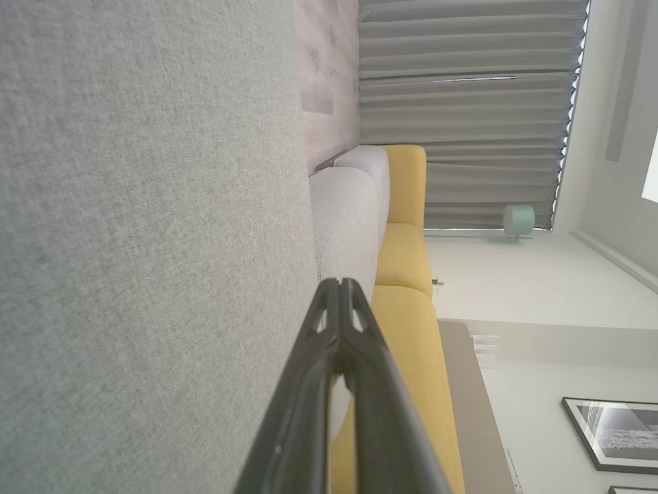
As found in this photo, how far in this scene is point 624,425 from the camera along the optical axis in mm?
1483

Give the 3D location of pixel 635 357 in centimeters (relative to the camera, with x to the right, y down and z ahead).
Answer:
(179.8, 64.3, 183.2)

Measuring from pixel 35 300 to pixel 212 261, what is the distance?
3.49 inches

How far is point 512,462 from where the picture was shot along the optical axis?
1363mm

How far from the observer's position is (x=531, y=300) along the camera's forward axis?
2.155 m

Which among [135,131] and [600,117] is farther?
[600,117]

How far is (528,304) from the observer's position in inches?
82.24

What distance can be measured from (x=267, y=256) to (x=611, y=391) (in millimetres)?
2281

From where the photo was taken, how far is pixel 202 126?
0.179 m

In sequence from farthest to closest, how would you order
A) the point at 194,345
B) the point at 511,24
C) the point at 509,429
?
the point at 511,24 → the point at 509,429 → the point at 194,345

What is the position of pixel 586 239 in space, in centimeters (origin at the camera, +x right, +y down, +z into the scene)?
(246.3, -7.1, 310.4)

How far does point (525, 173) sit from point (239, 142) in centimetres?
382.2

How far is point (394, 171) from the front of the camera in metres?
2.790

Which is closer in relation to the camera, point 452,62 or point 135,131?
point 135,131

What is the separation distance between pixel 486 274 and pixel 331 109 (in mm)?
1673

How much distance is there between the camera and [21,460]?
98mm

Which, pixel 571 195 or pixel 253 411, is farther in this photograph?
pixel 571 195

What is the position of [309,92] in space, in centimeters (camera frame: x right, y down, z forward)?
(-9.5, -75.3, 166.3)

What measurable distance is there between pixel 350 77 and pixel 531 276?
7.041 feet

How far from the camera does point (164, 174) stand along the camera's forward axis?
6.00 inches

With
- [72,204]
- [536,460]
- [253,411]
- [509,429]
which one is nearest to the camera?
[72,204]

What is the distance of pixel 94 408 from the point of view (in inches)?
4.74

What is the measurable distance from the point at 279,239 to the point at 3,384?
201 millimetres
